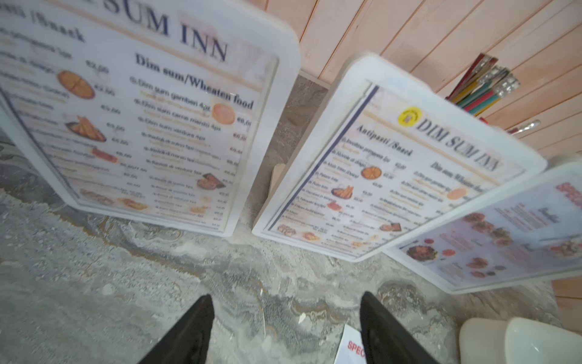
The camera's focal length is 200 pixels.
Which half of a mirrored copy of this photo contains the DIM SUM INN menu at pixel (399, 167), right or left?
left
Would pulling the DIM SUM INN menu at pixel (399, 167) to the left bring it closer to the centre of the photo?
yes
